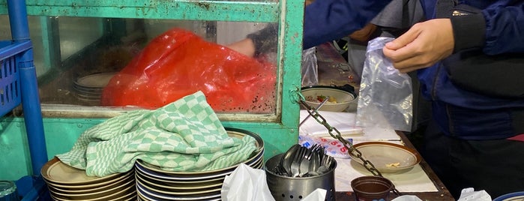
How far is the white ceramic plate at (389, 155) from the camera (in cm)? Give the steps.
Edges: (349, 153), (420, 160)
Physical size ≈ 23.2 cm
Size in pixels = sqrt((420 - 349)^2 + (160 - 153)^2) = 71 px
Focal length ≈ 510 px
Distance = focal length * physical size / size in pixels = 510 * 23.2 / 71 = 166.6 cm
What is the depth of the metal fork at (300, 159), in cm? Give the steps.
Edges: (298, 146), (302, 174)
Physical size ≈ 6.4 cm
Size in pixels = sqrt((302 - 298)^2 + (174 - 146)^2) = 28 px
Distance = focal length * physical size / size in pixels = 510 * 6.4 / 28 = 116.6 cm
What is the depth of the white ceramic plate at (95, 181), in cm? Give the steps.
Edges: (46, 182), (134, 179)
Physical size ≈ 18.0 cm
Size in pixels = sqrt((134 - 46)^2 + (182 - 179)^2) = 88 px
Distance = focal length * physical size / size in pixels = 510 * 18.0 / 88 = 104.3 cm
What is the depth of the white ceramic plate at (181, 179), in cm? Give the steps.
Edges: (136, 180), (222, 182)
Physical size ≈ 17.3 cm
Size in pixels = sqrt((222 - 136)^2 + (182 - 180)^2) = 86 px
Distance = focal length * physical size / size in pixels = 510 * 17.3 / 86 = 102.6 cm
